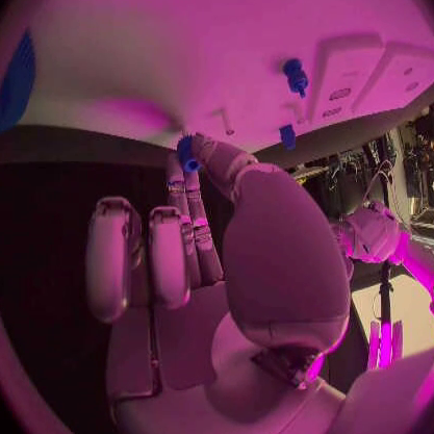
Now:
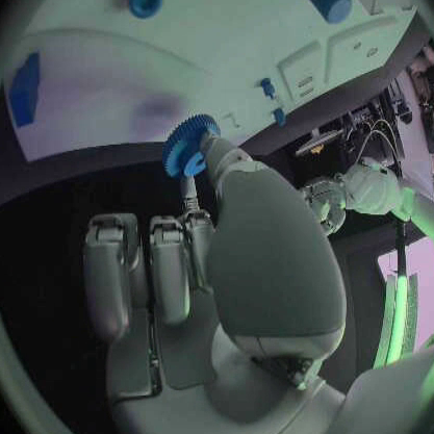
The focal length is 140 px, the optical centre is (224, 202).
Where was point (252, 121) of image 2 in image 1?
[251, 133]
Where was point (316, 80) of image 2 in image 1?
[350, 98]
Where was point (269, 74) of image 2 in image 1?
[304, 53]
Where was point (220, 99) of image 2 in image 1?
[211, 67]
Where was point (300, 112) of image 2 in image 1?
[306, 139]
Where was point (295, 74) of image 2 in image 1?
[336, 73]
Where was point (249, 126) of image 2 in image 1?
[245, 140]
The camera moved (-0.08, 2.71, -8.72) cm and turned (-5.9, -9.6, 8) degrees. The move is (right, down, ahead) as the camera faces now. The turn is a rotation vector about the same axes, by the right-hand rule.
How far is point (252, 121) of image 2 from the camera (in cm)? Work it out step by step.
Same point in image 1: (251, 133)
Lens distortion: too large to triangulate
Depth by eye ≈ 24.7 cm
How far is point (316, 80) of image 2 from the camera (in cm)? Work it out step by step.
Same point in image 1: (350, 98)
Lens distortion: too large to triangulate
Depth by eye ≈ 15.7 cm
